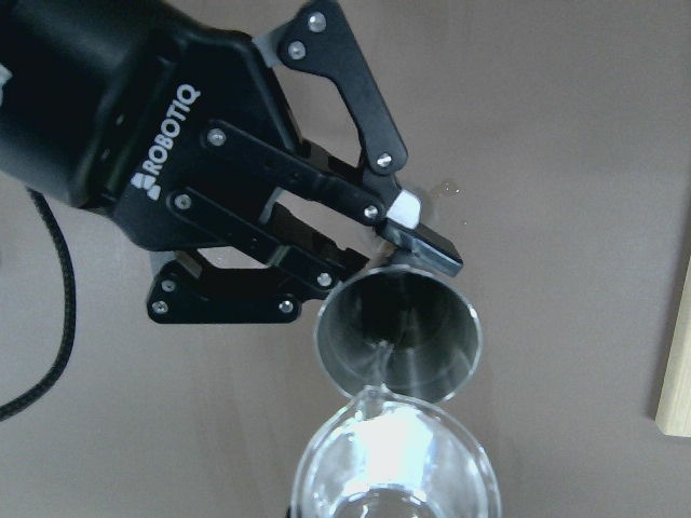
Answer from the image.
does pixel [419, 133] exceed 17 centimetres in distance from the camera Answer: yes
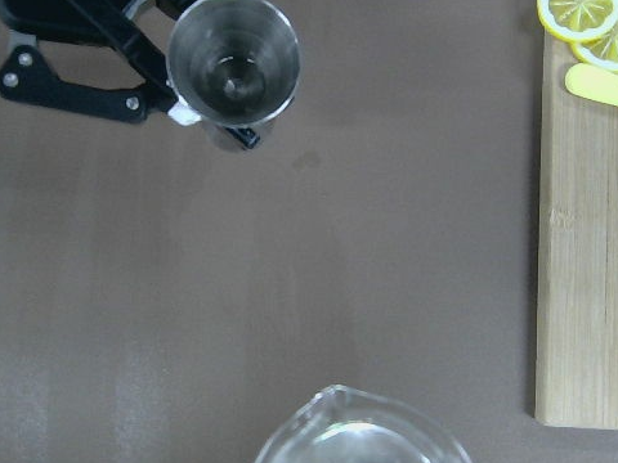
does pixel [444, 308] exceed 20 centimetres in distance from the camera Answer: yes
